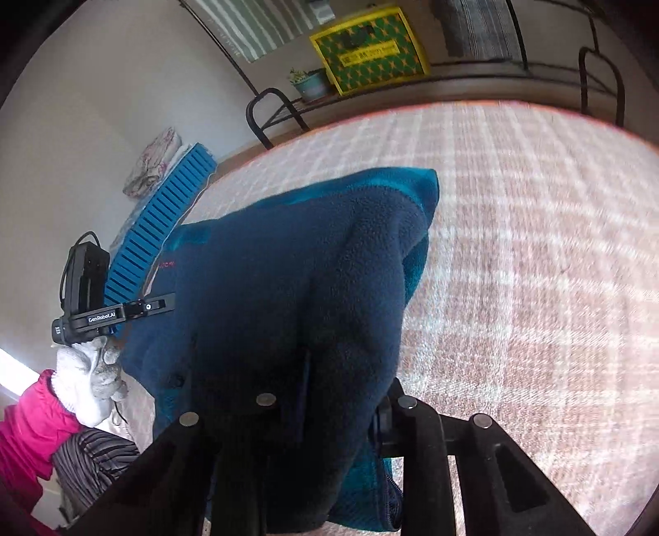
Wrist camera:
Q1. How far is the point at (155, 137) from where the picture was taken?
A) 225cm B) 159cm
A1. B) 159cm

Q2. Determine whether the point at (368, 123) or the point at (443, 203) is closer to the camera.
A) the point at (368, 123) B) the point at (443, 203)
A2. B) the point at (443, 203)

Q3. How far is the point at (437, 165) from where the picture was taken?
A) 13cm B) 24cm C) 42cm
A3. B) 24cm

